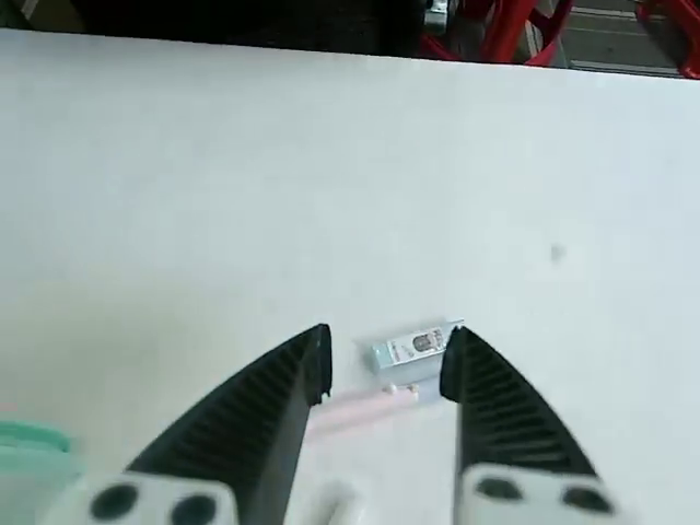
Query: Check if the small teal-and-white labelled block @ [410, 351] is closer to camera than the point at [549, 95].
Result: Yep
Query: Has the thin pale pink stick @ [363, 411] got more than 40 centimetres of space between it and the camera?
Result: Nope
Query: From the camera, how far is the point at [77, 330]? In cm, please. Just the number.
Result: 28.7
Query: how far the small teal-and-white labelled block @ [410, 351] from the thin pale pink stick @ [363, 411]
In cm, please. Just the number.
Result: 4.4
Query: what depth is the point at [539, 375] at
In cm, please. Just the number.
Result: 29.6
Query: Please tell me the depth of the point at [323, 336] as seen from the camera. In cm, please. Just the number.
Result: 13.1
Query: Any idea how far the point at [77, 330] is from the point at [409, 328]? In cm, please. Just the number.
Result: 19.4
